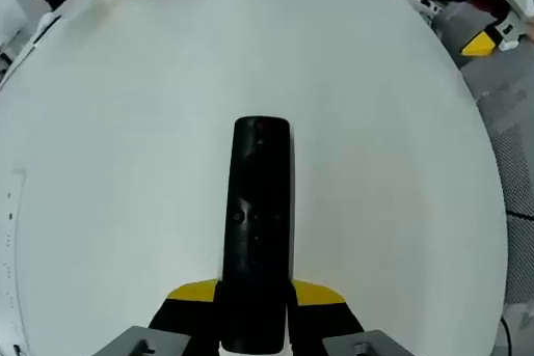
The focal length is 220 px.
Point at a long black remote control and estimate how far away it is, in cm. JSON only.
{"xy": [251, 291], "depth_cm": 10.0}
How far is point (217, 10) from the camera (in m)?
0.216
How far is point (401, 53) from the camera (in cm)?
18.9
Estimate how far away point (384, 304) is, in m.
0.114
